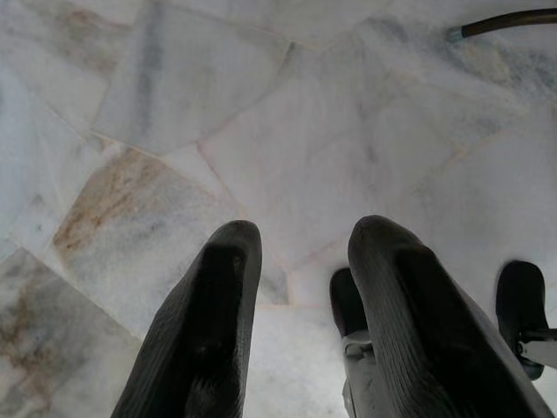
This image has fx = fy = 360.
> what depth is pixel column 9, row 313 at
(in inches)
30.0 in
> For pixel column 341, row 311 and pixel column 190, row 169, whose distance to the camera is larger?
Pixel column 190, row 169
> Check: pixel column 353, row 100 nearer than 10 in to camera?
Nope
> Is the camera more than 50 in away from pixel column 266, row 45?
Nope
